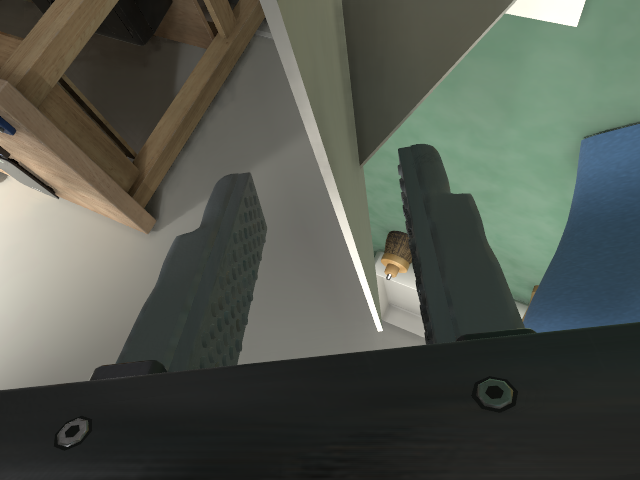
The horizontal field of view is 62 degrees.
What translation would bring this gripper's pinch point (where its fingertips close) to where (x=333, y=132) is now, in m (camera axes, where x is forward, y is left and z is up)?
(0.024, -0.002, 0.021)

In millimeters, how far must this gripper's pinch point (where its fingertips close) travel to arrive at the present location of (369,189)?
644

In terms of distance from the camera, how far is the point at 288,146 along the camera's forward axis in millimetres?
1596

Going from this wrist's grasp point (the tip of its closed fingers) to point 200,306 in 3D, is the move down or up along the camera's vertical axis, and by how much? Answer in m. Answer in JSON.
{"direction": "down", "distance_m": 0.027}

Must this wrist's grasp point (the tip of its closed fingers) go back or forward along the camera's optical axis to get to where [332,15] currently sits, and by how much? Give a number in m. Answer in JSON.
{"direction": "forward", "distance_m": 0.109}

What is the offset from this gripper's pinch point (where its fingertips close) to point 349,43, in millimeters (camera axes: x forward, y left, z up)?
(152, -14, 99)

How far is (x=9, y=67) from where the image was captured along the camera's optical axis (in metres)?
1.087

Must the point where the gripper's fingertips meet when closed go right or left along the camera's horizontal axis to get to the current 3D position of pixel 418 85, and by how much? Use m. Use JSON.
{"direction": "right", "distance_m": 0.050}

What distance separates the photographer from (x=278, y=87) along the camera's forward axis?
1.695 metres

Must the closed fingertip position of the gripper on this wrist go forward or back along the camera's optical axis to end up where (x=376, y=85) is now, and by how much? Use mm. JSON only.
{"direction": "forward", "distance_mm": 137}

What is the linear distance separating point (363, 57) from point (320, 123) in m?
0.174

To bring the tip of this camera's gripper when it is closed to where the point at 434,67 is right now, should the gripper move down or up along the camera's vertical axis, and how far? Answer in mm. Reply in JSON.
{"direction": "up", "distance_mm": 79}

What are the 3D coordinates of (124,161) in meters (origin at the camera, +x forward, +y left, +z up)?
(1.439, 0.532, 0.214)

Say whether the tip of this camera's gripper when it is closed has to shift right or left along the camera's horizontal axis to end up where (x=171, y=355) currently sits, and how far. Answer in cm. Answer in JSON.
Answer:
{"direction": "left", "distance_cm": 2.8}

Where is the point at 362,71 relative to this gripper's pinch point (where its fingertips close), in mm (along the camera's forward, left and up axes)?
(142, -21, 79)

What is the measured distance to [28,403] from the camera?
71mm

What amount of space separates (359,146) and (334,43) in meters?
0.053

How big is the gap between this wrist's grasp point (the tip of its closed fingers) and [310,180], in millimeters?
1391

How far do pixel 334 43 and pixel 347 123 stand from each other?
3.7 centimetres

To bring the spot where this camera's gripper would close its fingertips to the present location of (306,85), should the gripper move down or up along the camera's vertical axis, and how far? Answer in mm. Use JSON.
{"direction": "up", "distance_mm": 22}
